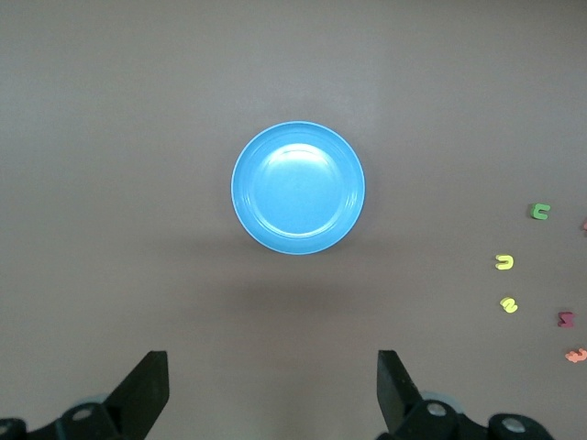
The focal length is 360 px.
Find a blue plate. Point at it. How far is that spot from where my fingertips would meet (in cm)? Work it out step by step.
Where the fingertips would meet: at (274, 358), depth ≈ 16.4 cm
Blue plate: at (298, 179), depth ≈ 53.7 cm
Forward = object depth - fingertip depth = 53.7 - 16.4 = 37.3 cm
Right of the fingertips ≈ 1.4 cm
Down from the fingertips ≈ -13.0 cm
Distance = √(forward² + right² + down²) = √(37.3² + 1.4² + (-13.0)²) = 39.5 cm
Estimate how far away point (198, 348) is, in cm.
58.6
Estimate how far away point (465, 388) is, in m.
0.601
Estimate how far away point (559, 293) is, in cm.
57.6
